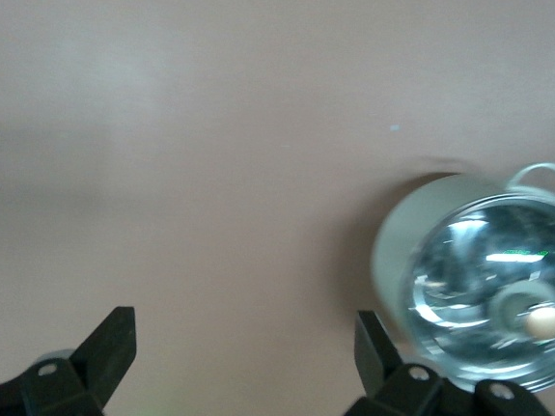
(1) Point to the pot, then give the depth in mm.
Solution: [392, 253], 479 millimeters
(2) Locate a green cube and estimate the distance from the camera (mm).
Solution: not visible
